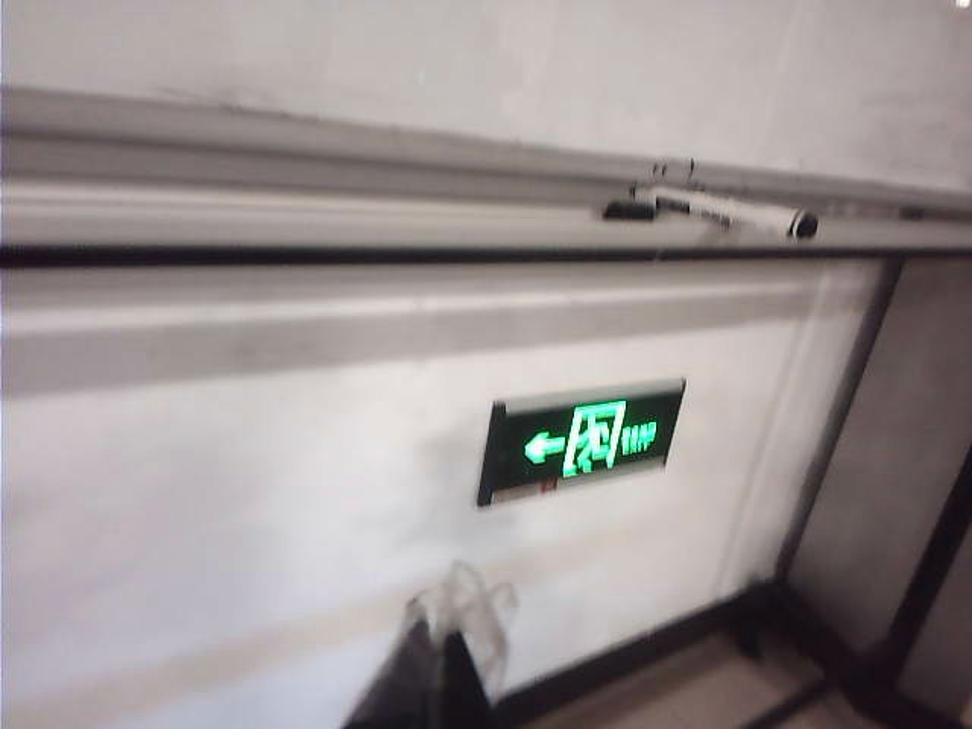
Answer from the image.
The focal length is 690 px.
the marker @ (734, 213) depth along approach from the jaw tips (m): 0.360
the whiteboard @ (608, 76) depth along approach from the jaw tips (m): 0.405
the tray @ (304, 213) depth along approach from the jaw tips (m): 0.267
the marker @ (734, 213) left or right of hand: right
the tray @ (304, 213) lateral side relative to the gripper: left
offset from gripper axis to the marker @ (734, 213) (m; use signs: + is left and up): [-0.152, -0.046]
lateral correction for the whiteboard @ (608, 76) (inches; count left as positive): -2.9
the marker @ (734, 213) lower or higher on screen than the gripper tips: higher
